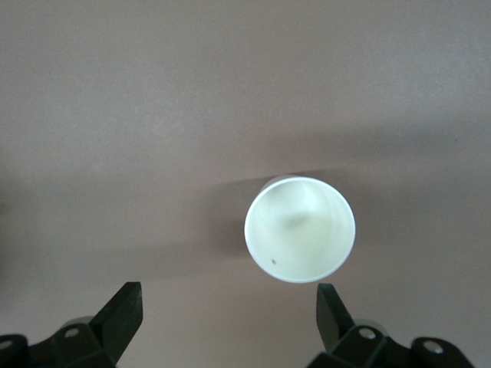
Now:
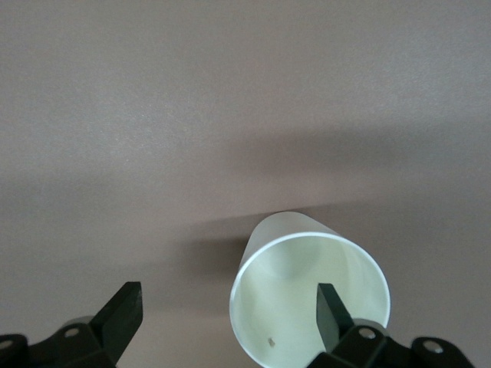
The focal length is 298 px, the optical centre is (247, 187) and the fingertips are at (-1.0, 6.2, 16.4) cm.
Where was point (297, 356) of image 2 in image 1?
[291, 271]
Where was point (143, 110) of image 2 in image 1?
[177, 98]
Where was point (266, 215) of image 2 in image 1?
[272, 177]
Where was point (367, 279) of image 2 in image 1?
[341, 218]
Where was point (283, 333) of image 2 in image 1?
[282, 258]
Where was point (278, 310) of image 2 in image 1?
[279, 247]
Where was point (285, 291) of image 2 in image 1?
[284, 236]
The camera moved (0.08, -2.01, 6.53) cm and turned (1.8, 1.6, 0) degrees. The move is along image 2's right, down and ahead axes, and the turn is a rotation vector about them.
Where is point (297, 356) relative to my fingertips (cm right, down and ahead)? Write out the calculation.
Match in image 1: (291, 271)
Lens distortion: small
Without the rotation = (291, 271) rotated by (-1.8, -1.6, 0) degrees = (283, 281)
Parallax in y = 281 - 356 = -75 px
Pixels from centre = 281 - 187 = 94 px
Depth = (focal length × move down - pixels from centre × move ahead) / parallax = (298 × (-2.01) - 94 × 6.53) / (-75) = (-598.98 - 613.82) / (-75) = -1212.8 / (-75) = 16.2 cm
Right of the camera ≈ 2.7 cm
Down from the camera ≈ 9.4 cm
Offset = (right, down, depth) - fingertips = (2.7, 9.4, 16.2) - (-1.0, 6.2, 16.4) = (3.7, 3.2, -0.2) cm
Is that point where the fingertips would close? no
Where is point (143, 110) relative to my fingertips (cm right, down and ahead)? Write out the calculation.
Match in image 1: (177, 98)
Lens distortion: small
Without the rotation = (177, 98) rotated by (-1.8, -1.6, 0) degrees = (169, 108)
Parallax in x = 169 - 143 = 26 px
Pixels from centre = 169 - 247 = -78 px
Depth = (focal length × move right - pixels from centre × move ahead) / parallax = (298 × 0.08 - (-78) × 6.53) / 26 = (23.84 - (-509.34)) / 26 = 533.18 / 26 = 20.5 cm
Right of the camera = (x - centre x) × depth / focal length = (143 - 247) × 20.5 / 298 = -7.2 cm
Down from the camera = (y - centre y) × depth / focal length = (110 - 187) × 20.5 / 298 = -5.3 cm
Offset = (right, down, depth) - fingertips = (-7.2, -5.3, 20.5) - (-1.0, 6.2, 16.4) = (-6.2, -11.5, 4.1) cm
Is that point where the fingertips would close? no
